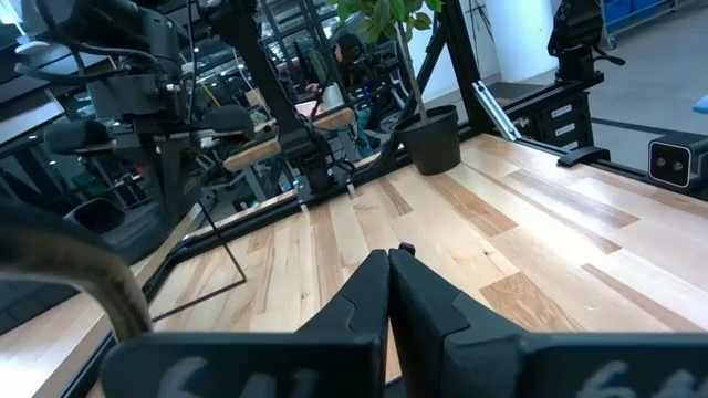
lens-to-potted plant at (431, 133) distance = 629mm.
